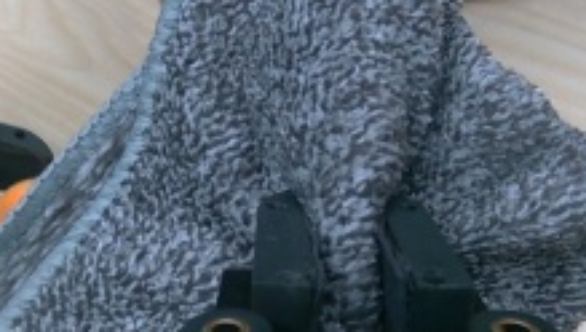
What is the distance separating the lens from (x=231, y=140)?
112mm

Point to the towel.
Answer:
(322,105)

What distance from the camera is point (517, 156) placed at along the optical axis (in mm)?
117

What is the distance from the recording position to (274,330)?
76 mm

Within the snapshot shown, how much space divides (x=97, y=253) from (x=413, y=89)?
0.066 m

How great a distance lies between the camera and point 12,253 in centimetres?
13.4

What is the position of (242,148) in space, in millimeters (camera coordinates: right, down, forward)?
(-10, -3, 112)

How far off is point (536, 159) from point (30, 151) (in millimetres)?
138

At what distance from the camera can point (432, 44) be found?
110mm

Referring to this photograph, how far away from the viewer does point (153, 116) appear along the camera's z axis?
0.355ft

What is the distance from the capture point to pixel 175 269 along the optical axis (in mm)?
110

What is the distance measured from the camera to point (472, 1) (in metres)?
0.270

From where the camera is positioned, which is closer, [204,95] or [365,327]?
[365,327]

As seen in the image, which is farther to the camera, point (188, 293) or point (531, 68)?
point (531, 68)

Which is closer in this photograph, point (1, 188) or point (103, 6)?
point (1, 188)

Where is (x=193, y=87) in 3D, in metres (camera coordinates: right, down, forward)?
(-0.019, -0.015, 0.111)

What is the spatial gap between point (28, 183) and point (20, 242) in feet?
0.153
